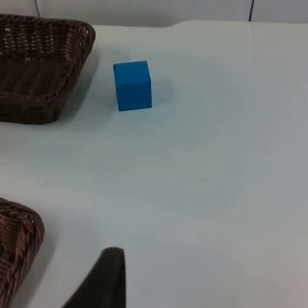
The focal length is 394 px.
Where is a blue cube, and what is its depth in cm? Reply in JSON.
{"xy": [133, 85], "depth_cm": 54.8}
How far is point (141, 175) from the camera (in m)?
0.50
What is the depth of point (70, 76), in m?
0.54
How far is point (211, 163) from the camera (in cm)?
50.9
